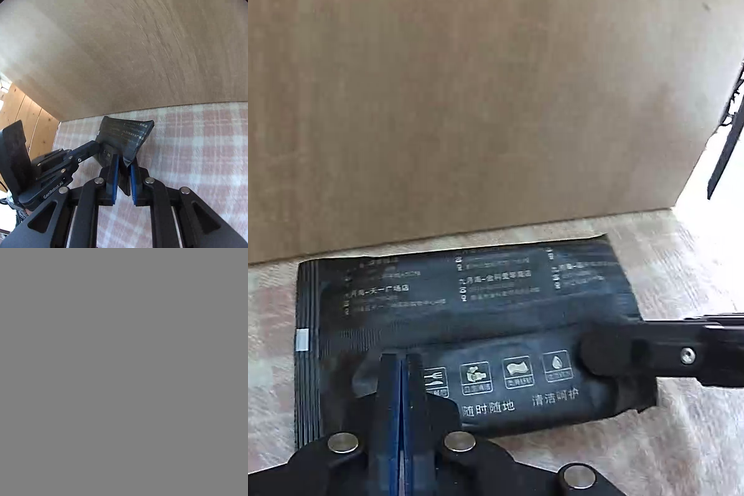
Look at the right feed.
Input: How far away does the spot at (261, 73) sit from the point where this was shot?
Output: ~8.1 cm.
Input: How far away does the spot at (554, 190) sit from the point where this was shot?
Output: ~17.9 cm.
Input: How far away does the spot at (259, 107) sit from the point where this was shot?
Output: ~8.7 cm.
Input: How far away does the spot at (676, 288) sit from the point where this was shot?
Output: ~19.2 cm.
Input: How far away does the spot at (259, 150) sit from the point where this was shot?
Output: ~9.5 cm.
